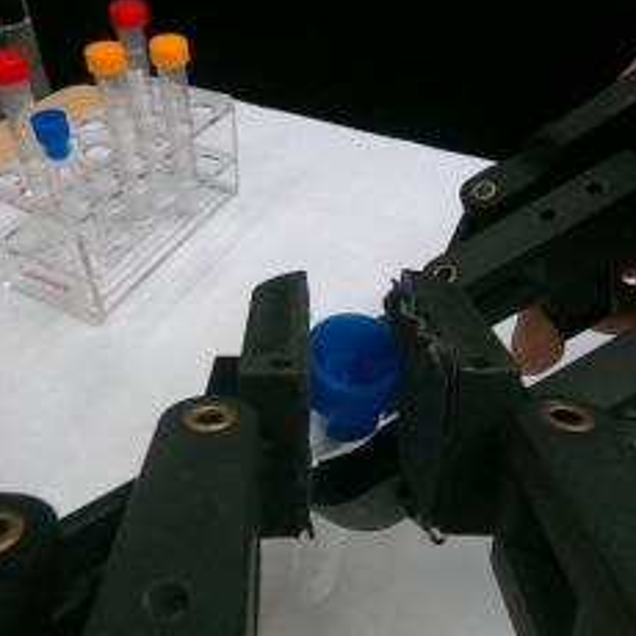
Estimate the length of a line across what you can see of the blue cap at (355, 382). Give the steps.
Physical size ≈ 2.3 cm
Opposite edges: (355, 313), (355, 438)
Apparent size = 438 - 313 = 125 px
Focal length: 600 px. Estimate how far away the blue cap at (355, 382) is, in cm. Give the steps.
Depth = focal length × physical size / apparent size = 600 × 2.3 / 125 = 11.0 cm
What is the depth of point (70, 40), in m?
1.340
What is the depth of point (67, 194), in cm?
31.5
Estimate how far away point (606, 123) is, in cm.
12.7
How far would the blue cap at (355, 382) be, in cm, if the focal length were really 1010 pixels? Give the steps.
Depth = focal length × physical size / apparent size = 1010 × 2.3 / 125 = 18.6 cm
